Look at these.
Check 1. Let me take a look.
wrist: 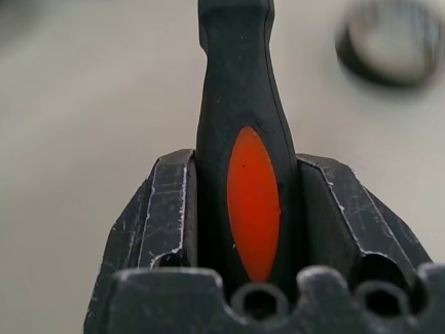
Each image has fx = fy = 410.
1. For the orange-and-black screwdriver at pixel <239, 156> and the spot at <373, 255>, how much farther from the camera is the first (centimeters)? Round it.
By about 2 centimeters.
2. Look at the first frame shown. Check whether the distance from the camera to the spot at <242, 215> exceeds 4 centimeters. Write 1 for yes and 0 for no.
1
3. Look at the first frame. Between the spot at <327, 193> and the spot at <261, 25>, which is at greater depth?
The spot at <261, 25> is the more distant one.
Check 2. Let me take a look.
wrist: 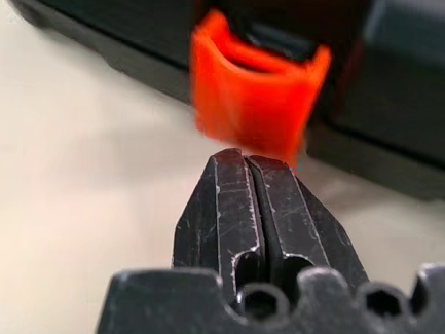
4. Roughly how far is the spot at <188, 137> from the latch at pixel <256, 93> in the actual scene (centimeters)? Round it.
About 5 centimeters, straight-line.
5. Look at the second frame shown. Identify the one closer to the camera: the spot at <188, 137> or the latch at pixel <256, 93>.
Should be the latch at pixel <256, 93>.
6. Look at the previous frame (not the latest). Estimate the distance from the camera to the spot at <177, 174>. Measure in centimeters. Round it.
8 centimeters, roughly.
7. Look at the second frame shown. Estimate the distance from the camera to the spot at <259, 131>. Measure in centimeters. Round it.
The camera is 10 centimeters from the spot at <259, 131>.
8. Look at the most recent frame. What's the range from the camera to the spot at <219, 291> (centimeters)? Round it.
Close to 5 centimeters.
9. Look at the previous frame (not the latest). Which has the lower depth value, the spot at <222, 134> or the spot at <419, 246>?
The spot at <419, 246>, by the look of it.
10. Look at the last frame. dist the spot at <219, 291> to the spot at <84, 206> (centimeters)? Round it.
roughly 9 centimeters
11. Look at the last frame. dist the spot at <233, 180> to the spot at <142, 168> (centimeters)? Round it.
Somewhere around 6 centimeters.
